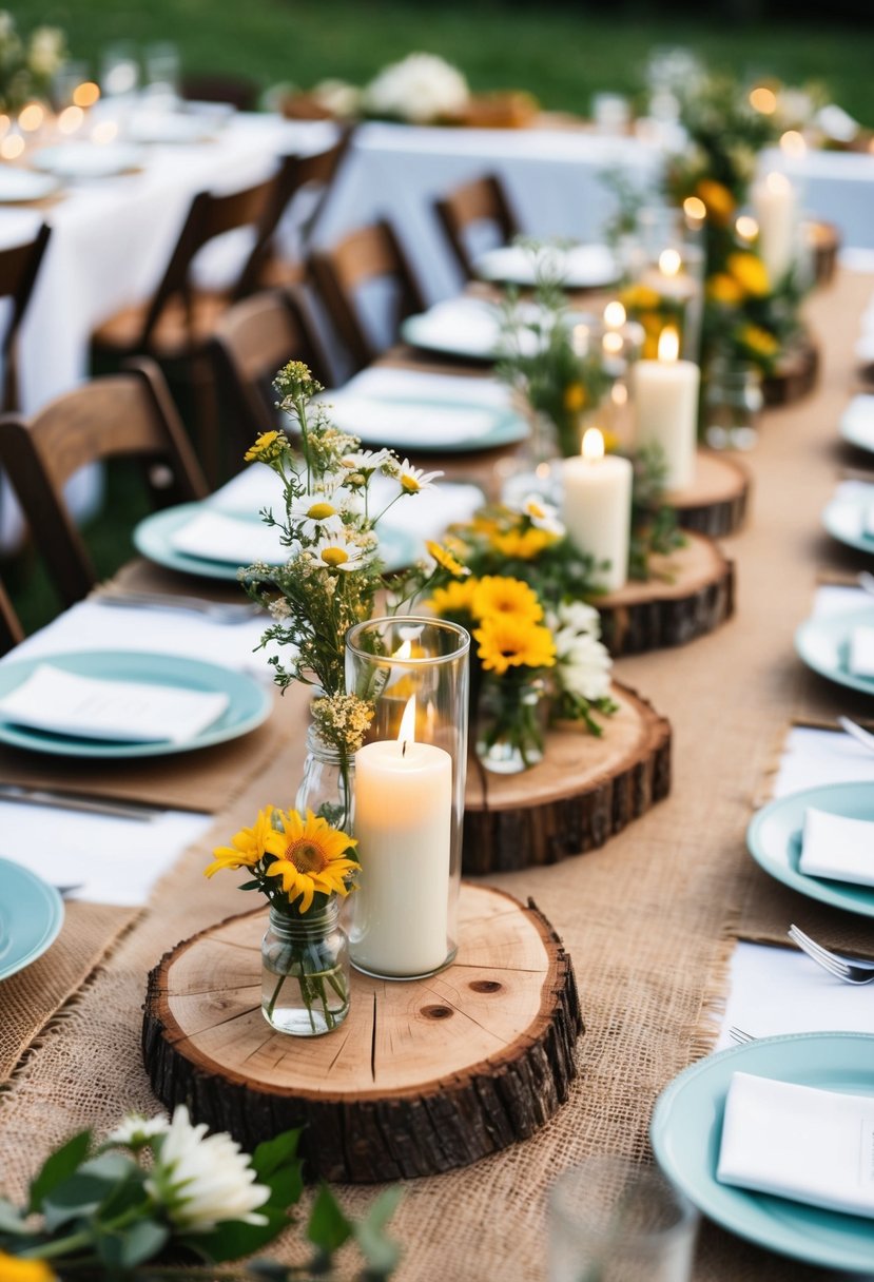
[request] Who's farther from the camera here, the silver fork at (183,605) or the white pillar candle at (402,855)?
[reply] the silver fork
[request] Check whether the width of the glass votive holder at (408,794) is under 0.1 m.
[reply] yes
[request] Which is bigger in real life, the glass votive holder at (408,794) or the cut log round at (381,1052)?
[reply] the cut log round
[request] how long is the thing, the teal plate at (202,567)
Report lengths in m.
[reply] 0.27 m
[request] Say which is nearer to the lens: the cut log round at (381,1052) or the teal plate at (202,567).
[reply] the cut log round
[request] The white pillar candle at (402,855) less wide than 0.1 m?
[reply] yes
[request] What is the distance between the camera and the glass votive holder at (408,794)? Report lengths in m.
[reply] 1.60 m
